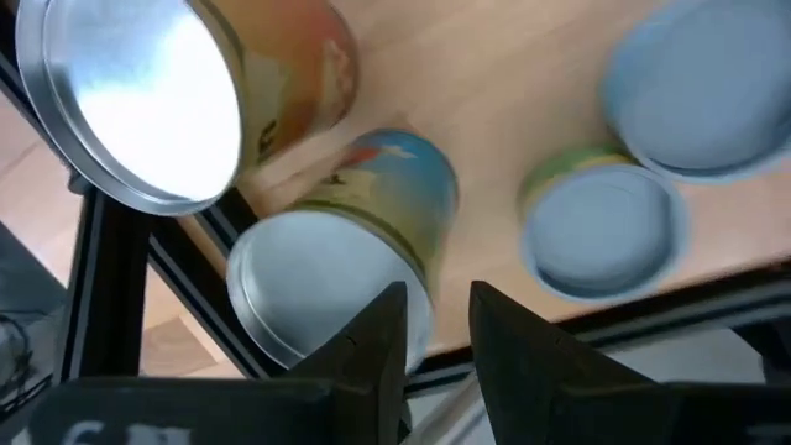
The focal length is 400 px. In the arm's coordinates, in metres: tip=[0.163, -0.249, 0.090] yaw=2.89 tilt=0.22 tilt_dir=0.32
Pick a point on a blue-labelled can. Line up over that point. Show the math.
Blue-labelled can: at (334, 272)
Spot straight below the gripper: (440, 273)
Offset right in the image: about -0.028 m
Offset up in the image: about 0.005 m
Image right, in the arm's axes = (cos(yaw), sin(yaw)) = (cos(2.89), sin(2.89)) = (-0.969, 0.249)
Image up, in the arm's axes = (-sin(yaw), cos(yaw)) = (-0.249, -0.969)
Move = offset right * image right + offset up * image up = -0.028 * (-0.969, 0.249) + 0.005 * (-0.249, -0.969) = (0.026, -0.012) m
Target = tip + move = (0.163, -0.249) + (0.026, -0.012) = (0.189, -0.261) m
Length of the move = sqrt(0.026^2 + (-0.012)^2) = 0.029 m
Lined up to begin with (within 0.02 m)? 0.029 >= 0.02, so no
